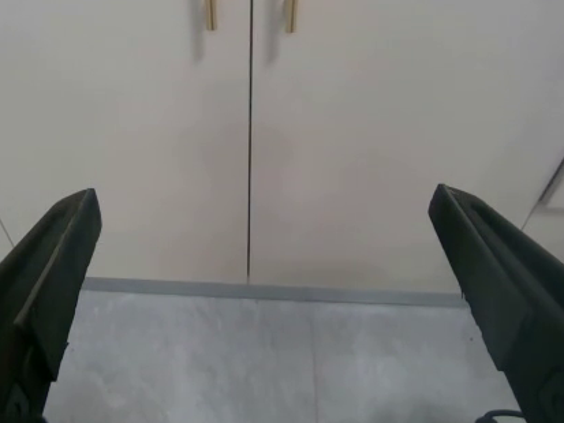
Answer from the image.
Query: Farther one, the spot at pixel (180,362) or the spot at pixel (301,173)?
Result: the spot at pixel (180,362)
Query: whats closer to the camera the spot at pixel (353,212) or the spot at pixel (250,127)
Result: the spot at pixel (250,127)
Query: Work out how far the spot at pixel (329,119) is from the spot at pixel (180,362).
Result: ~50.7 cm
Query: Say the depth of the spot at pixel (441,362).
Result: ~83.1 cm
Query: What's the camera's distance to the spot at pixel (522,148)?
Result: ~59.9 cm
Query: What distance is the spot at pixel (329,119) from the camera at?
Result: ~56.1 cm
